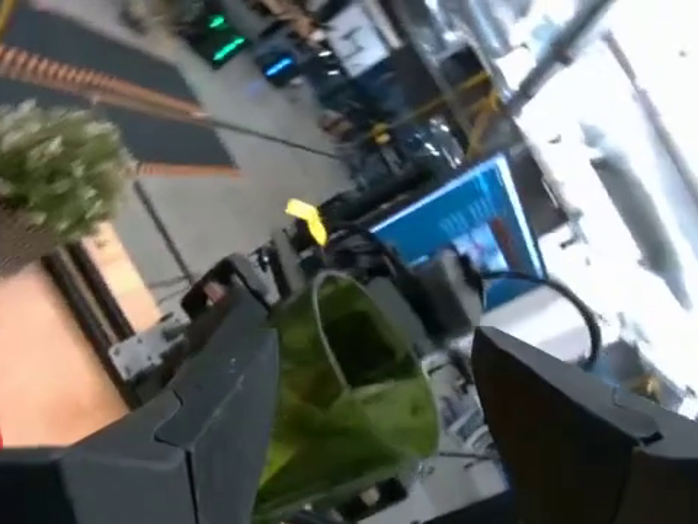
Pixel (691,232) — depth? Round it.
Answer:
3.6 meters
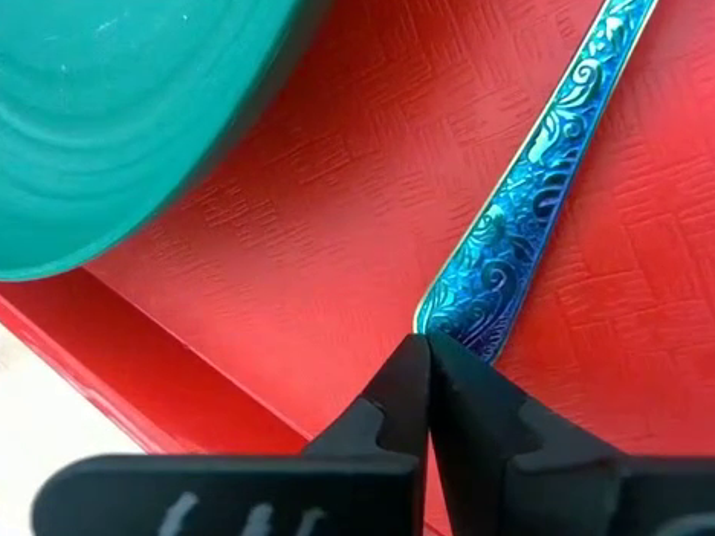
Pixel (595,316) — depth? Round it.
Answer:
0.1 meters
